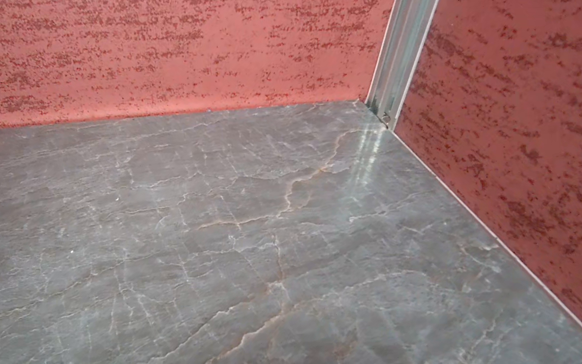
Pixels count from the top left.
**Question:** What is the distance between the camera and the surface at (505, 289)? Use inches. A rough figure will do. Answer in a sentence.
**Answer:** In this image, the depth of the surface at (505, 289) is roughly 11 inches.

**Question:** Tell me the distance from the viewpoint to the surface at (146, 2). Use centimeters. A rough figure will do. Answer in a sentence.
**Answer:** Looking through the camera, the surface at (146, 2) is about 37 centimeters away.

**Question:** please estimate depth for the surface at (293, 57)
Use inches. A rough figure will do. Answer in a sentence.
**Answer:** In this image, the depth of the surface at (293, 57) is roughly 18 inches.

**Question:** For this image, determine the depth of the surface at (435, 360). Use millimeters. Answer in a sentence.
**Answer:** The surface at (435, 360) appears at a camera distance of 215 millimeters.

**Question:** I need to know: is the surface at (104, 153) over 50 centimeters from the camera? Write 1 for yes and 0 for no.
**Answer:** 0

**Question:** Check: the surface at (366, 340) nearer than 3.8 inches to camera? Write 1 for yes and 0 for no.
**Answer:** 0

